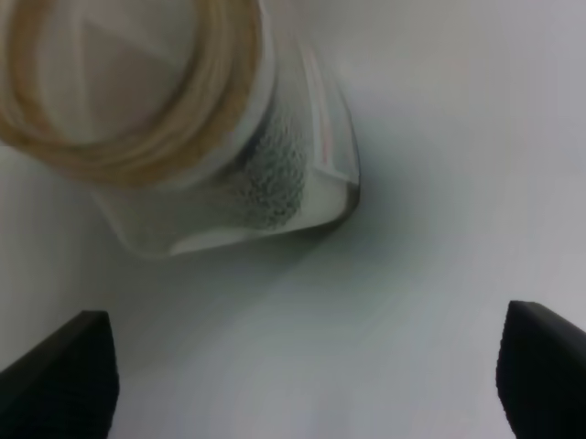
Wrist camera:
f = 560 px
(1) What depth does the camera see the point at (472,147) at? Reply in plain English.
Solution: From where the picture was taken, the point at (472,147) is about 19.2 cm away.
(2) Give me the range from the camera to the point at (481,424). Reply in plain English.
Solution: The point at (481,424) has a depth from the camera of 18.6 cm.
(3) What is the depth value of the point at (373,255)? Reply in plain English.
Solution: Along the camera's viewing axis, the point at (373,255) is 19.6 cm out.
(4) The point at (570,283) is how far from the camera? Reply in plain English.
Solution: The range from the camera to the point at (570,283) is 18.4 cm.
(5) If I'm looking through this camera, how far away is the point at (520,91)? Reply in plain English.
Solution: In camera coordinates, the point at (520,91) has a depth of 19.1 cm.
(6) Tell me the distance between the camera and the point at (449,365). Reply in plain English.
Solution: The point at (449,365) lies at roughly 18.9 cm from the camera.
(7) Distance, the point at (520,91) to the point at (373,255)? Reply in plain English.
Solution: From the point at (520,91) to the point at (373,255) it is 7.5 cm.
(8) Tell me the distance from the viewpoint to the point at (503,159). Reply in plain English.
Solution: In this image, the depth of the point at (503,159) is roughly 19.0 cm.
